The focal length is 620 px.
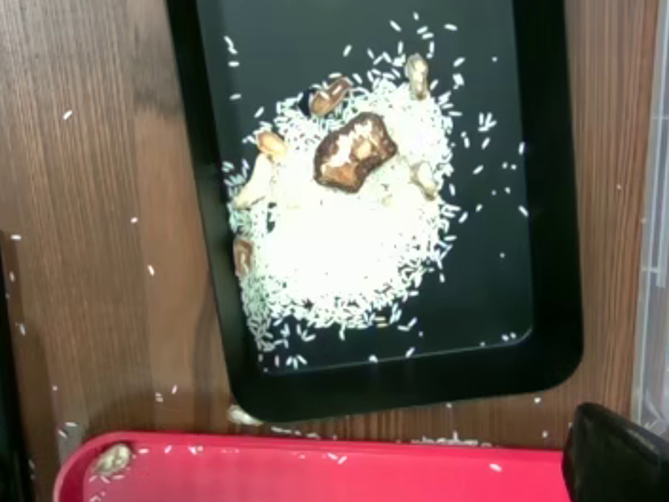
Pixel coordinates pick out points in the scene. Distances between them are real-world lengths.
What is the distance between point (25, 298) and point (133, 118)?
0.410ft

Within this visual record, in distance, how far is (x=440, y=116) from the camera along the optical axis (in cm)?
33.7

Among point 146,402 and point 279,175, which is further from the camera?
point 146,402

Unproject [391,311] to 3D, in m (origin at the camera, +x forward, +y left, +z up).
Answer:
(0.362, -0.032, -0.034)

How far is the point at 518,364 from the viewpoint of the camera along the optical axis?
366mm

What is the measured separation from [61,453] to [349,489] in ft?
0.586

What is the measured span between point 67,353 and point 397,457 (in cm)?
20.8

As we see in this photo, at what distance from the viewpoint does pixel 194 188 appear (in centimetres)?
33.8

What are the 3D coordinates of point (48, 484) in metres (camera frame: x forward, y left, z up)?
(0.370, 0.177, -0.144)

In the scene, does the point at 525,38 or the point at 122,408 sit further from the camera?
the point at 122,408

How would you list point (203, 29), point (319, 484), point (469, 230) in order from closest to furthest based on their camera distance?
point (203, 29) < point (469, 230) < point (319, 484)

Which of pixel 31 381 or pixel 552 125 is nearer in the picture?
pixel 552 125

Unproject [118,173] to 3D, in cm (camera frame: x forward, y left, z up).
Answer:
(33.2, 12.1, 4.3)

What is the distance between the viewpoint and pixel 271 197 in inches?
13.41

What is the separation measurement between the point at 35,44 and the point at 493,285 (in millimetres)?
288

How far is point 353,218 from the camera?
347 millimetres

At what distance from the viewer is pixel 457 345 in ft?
1.216

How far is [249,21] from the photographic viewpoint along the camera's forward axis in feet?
1.042

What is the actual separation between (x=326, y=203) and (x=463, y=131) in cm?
8.4

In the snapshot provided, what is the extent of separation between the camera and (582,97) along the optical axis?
0.342 m

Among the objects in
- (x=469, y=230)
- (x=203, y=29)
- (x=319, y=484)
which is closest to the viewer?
(x=203, y=29)

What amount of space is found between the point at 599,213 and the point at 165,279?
248 millimetres

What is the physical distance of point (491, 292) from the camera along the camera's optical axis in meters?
0.364
